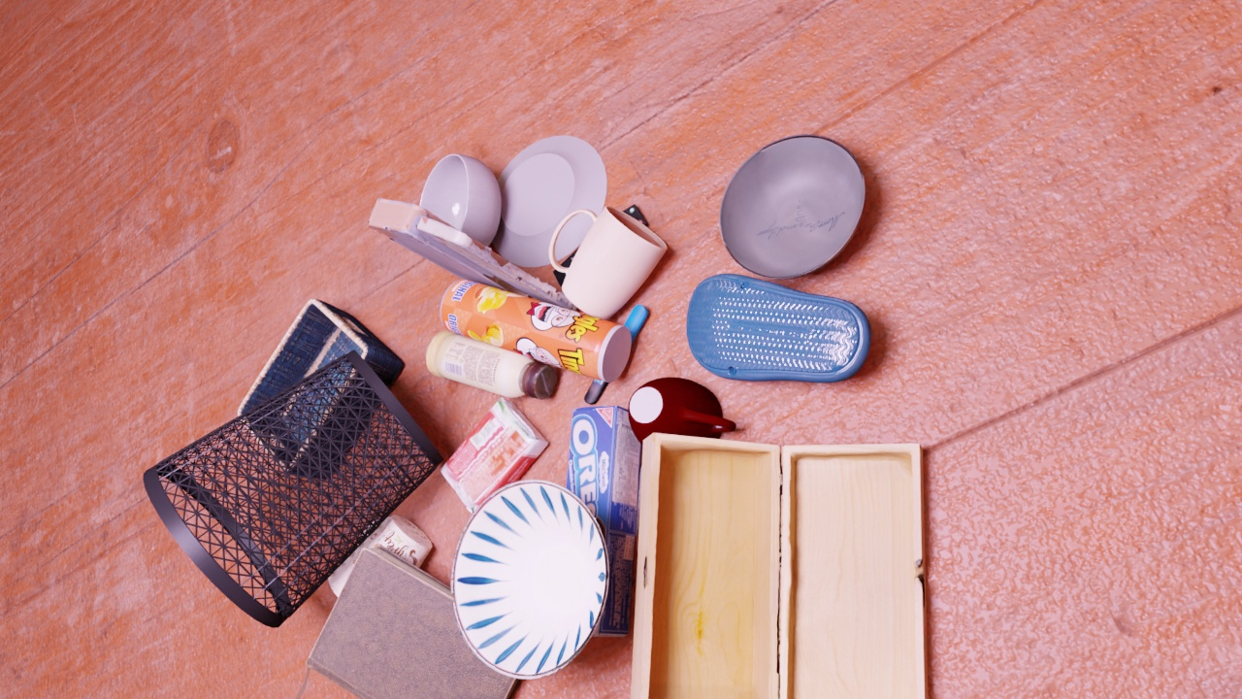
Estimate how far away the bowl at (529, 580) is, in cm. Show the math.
Edges: (529, 480), (529, 679)
Actual span ≈ 18.7 cm
Apparent span = 679 - 480 = 199 px
Focal length ≈ 890 px
Distance from the camera = focal length × actual span / apparent span = 890 × 18.7 / 199 = 83.6 cm
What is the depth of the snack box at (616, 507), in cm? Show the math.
Edges: (609, 405), (599, 635)
Actual span ≈ 23.3 cm
Apparent span = √((609 - 599)² + (635 - 405)²) = 230 px
Distance from the camera = focal length × actual span / apparent span = 890 × 23.3 / 230 = 90.2 cm
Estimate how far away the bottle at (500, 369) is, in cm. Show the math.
Edges: (427, 349), (557, 389)
Actual span ≈ 15.6 cm
Apparent span = √((557 - 427)² + (389 - 349)²) = 136 px
Distance from the camera = focal length × actual span / apparent span = 890 × 15.6 / 136 = 102.1 cm
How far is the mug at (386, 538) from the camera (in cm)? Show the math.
Edges: (336, 597), (412, 522)
Actual span ≈ 12.3 cm
Apparent span = √((412 - 336)² + (597 - 522)²) = 107 px
Distance from the camera = focal length × actual span / apparent span = 890 × 12.3 / 107 = 102.3 cm
